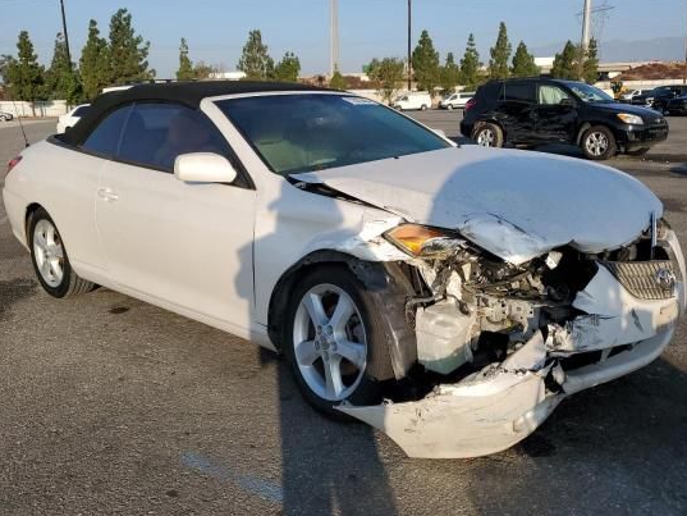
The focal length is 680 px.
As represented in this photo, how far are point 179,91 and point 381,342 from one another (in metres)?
2.28

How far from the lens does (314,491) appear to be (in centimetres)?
275

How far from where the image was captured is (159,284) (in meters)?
4.08

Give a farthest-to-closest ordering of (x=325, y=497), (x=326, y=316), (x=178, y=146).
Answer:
(x=178, y=146) → (x=326, y=316) → (x=325, y=497)

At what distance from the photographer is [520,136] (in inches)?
589

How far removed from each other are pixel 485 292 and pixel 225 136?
1.70 metres

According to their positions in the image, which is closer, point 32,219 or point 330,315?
point 330,315

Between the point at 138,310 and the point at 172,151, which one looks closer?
the point at 172,151

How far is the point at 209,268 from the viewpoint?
3.71m

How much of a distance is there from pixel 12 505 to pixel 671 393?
10.1 feet

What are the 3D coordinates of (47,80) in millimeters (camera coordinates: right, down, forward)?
(-28468, -17133, 65276)

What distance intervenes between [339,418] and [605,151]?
1227cm

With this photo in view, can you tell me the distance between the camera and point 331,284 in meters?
3.11

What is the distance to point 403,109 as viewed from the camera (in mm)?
54769

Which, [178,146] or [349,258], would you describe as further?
[178,146]

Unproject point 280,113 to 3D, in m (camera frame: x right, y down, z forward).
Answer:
(-0.38, -0.87, 4.09)

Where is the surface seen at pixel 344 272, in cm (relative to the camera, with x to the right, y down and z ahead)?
(1, 6, 305)

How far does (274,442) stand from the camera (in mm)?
3134

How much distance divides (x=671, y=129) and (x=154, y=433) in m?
24.5

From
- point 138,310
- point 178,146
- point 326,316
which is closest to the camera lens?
point 326,316

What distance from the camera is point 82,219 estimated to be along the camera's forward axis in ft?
15.1

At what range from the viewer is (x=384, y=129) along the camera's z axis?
440 centimetres

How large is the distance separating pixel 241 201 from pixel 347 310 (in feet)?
2.89
